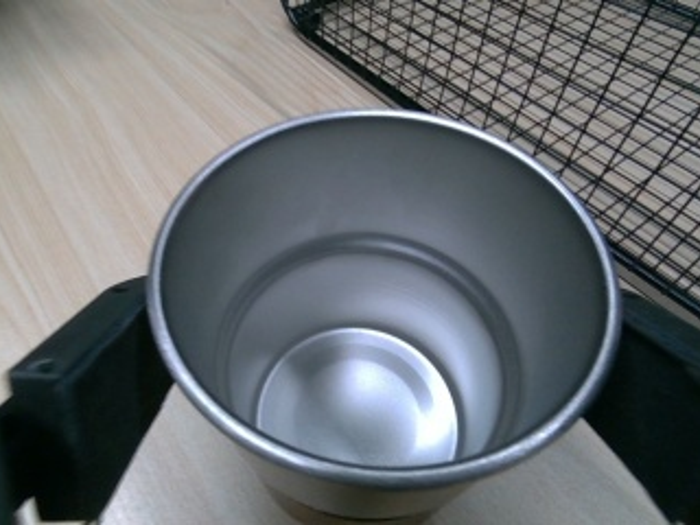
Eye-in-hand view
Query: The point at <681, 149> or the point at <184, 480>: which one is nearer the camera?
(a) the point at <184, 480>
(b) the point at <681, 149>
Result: a
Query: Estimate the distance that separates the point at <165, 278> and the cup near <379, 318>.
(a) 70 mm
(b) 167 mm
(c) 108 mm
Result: a
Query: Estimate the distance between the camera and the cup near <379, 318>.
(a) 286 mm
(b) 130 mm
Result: b
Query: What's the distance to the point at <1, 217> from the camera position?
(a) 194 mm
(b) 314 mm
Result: a
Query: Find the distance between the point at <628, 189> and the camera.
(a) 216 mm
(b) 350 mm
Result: a
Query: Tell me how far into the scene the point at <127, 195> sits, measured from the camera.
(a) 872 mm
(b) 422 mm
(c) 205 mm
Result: c
